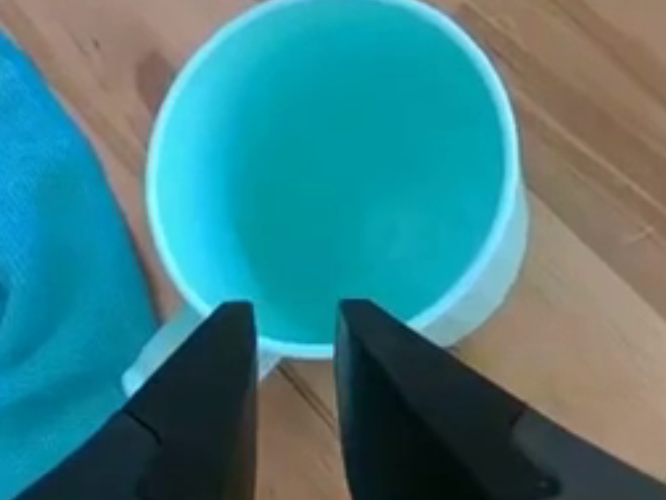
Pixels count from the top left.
Seen from the camera, which is farther off, the spot at pixel (424,342) or the spot at pixel (540,19)?
Answer: spot at pixel (540,19)
What's the camera depth reading for the spot at pixel (474,297)? Give it in meters. Number only.
Answer: 0.206
Checking: how far is the spot at pixel (191,33) from my camera right now? Give it in meters. Number only.
Answer: 0.314
